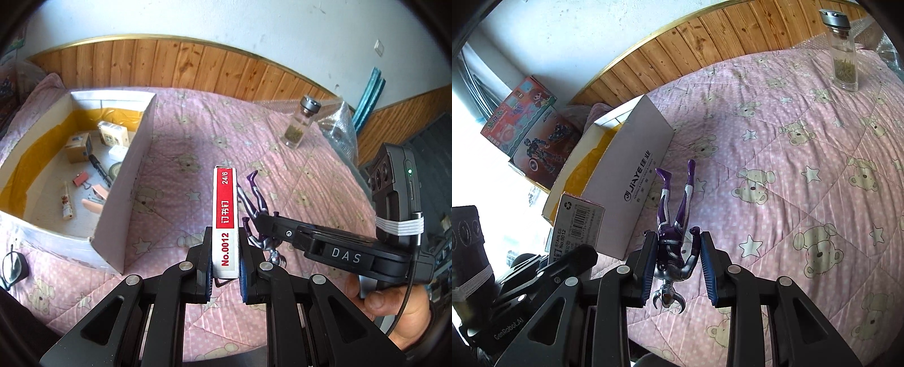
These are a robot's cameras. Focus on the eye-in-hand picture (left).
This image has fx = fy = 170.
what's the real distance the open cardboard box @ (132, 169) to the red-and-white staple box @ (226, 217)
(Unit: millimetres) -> roughly 173 millimetres
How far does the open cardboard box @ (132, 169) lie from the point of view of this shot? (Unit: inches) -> 8.3 inches.
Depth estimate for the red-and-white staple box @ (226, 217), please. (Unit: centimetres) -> 9.4 centimetres, roughly.
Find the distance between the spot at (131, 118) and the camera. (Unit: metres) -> Around 0.322 metres.
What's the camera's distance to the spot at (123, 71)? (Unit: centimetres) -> It's 49.2 centimetres away.
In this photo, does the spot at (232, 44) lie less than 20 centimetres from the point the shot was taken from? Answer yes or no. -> no
